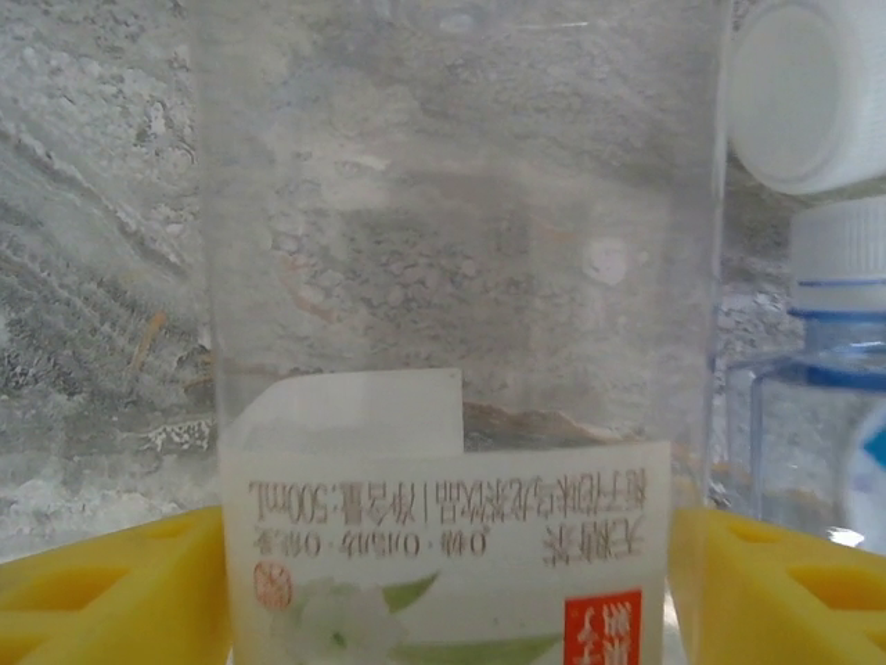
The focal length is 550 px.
For the shortest reach from an image edge to the blue-labelled bottle at pixel (805, 408), should the arm enter from the right or left edge?
Answer:
right
Which half of the frame is the worse place to drop a tool that must not touch the blue-labelled bottle at pixel (805, 408), left or right?
Answer:
right
